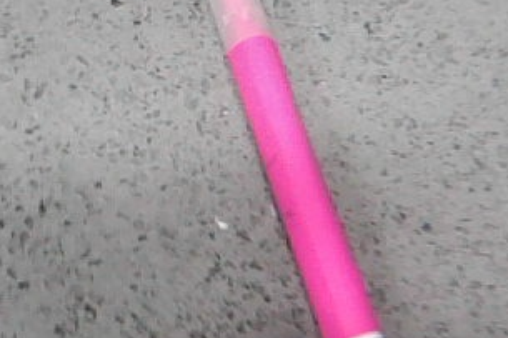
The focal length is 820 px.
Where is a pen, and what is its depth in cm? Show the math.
Location: (343, 308)
Edge pixels: (262, 159), (311, 143)
Size in the image = √((311 − 262)² + (159 − 143)²) = 52 px
Physical size ≈ 1.5 cm
Distance = focal length × physical size / size in the image = 820 × 1.5 / 52 = 23.7 cm
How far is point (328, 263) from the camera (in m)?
0.223
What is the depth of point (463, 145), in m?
0.259
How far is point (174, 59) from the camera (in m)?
0.248
